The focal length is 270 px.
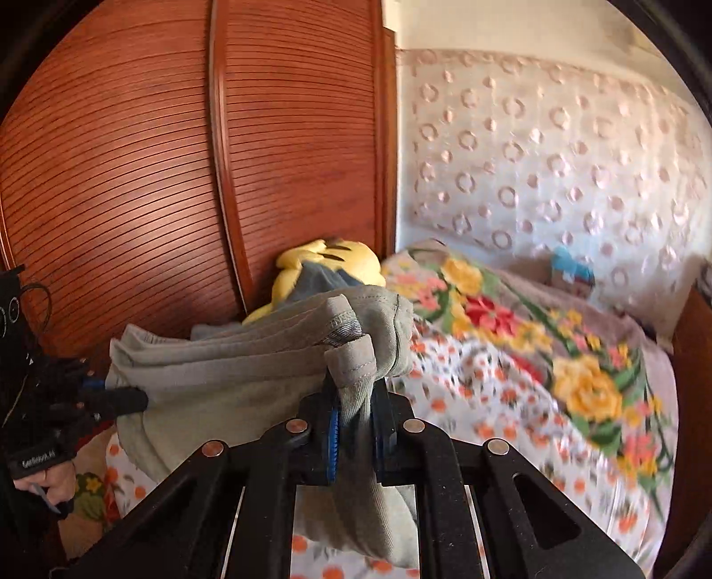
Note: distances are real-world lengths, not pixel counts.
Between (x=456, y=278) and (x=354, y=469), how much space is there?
1113 millimetres

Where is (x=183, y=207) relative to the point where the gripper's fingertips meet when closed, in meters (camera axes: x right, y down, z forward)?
(-0.474, -0.303, 0.498)

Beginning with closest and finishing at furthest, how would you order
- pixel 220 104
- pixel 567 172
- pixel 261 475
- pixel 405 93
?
pixel 261 475 < pixel 220 104 < pixel 567 172 < pixel 405 93

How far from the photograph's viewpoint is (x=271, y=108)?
651mm

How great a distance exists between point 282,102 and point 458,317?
3.014 ft

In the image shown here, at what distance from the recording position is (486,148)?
58.72 inches

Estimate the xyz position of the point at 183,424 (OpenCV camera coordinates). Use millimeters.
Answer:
(-102, 72, 130)

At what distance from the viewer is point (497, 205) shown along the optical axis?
5.381 feet

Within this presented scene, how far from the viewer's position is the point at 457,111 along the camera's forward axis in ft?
4.803

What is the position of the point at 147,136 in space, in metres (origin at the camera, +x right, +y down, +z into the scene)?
(-0.528, -0.428, 0.459)

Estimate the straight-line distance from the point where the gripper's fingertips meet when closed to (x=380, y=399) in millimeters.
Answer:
35

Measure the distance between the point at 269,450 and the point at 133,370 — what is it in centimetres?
14.5

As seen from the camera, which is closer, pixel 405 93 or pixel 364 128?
pixel 364 128

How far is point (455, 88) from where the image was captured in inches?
53.81

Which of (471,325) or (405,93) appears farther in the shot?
(405,93)

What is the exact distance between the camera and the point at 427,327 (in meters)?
0.801

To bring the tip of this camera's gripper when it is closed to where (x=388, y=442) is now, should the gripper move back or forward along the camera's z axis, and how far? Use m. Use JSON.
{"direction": "back", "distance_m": 0.056}

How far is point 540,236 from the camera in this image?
4.973 ft

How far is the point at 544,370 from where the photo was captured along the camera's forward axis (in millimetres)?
684

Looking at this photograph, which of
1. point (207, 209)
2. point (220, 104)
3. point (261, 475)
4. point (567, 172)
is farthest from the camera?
point (567, 172)

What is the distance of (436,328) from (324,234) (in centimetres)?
53.4

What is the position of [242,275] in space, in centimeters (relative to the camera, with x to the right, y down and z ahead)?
(-35.1, -8.8, 82.1)

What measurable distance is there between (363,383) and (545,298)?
1.218 meters

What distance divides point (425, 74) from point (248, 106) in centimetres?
159.1

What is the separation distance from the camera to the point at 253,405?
0.129 meters

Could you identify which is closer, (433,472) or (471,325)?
(433,472)

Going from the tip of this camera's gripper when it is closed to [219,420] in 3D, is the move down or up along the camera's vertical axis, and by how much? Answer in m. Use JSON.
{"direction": "down", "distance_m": 0.027}
